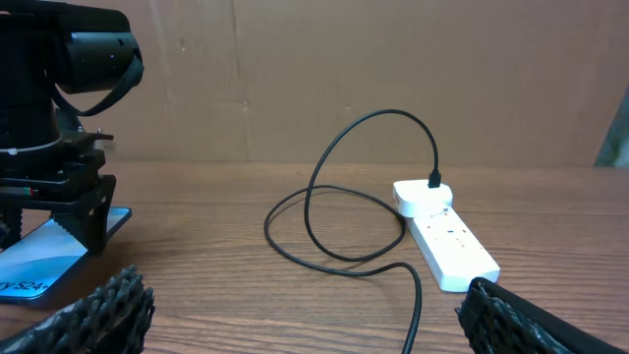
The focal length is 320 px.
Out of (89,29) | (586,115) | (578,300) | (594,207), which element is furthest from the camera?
(586,115)

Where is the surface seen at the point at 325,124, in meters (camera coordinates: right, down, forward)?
(0.027, -0.097, 0.606)

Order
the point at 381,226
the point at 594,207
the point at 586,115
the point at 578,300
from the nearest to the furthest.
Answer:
1. the point at 578,300
2. the point at 381,226
3. the point at 594,207
4. the point at 586,115

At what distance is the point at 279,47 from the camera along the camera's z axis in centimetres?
55.2

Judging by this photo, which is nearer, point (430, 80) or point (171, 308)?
point (171, 308)

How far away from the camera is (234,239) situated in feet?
1.371

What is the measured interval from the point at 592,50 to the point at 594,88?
0.066m

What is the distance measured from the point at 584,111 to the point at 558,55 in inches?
4.62

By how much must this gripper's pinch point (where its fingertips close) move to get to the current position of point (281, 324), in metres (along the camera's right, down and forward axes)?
(-0.028, 0.105, 0.203)

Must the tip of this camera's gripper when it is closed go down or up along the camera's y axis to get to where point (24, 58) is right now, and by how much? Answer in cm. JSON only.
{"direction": "up", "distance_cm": 12.1}

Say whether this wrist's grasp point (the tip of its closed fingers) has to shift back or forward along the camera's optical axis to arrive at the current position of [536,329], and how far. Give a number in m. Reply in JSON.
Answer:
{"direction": "back", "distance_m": 0.028}

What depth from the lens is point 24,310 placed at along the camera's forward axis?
31.9 cm

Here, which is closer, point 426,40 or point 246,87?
point 426,40

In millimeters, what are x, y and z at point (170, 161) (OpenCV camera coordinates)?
(-292, -29, 658)

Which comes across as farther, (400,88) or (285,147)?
(285,147)

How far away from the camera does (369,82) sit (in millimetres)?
565

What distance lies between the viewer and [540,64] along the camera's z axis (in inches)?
20.78

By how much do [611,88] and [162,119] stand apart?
2.646 feet

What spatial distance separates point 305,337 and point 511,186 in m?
0.441

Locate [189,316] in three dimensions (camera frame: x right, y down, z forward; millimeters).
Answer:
(-120, 137, 309)

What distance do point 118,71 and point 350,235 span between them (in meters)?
0.313

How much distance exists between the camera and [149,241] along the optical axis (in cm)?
41.7

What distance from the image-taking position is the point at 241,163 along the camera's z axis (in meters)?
0.640

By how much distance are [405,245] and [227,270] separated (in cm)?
21.8

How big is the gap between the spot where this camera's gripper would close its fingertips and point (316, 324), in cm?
22.8

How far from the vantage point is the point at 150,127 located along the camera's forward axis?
25.05 inches

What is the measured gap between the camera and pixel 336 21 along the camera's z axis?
527mm
